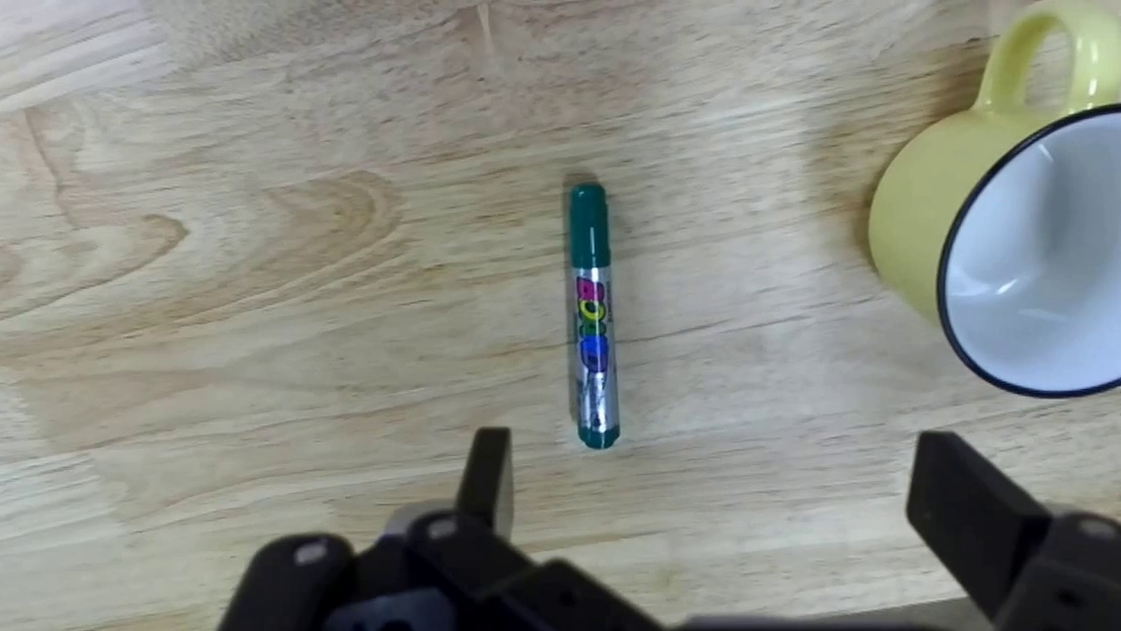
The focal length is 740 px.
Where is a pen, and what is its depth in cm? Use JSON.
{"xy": [594, 324], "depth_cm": 32.0}
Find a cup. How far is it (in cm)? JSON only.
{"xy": [922, 213], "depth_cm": 26.1}
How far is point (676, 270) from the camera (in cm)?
32.9
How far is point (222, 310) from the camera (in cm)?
33.8
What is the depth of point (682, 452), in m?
0.36
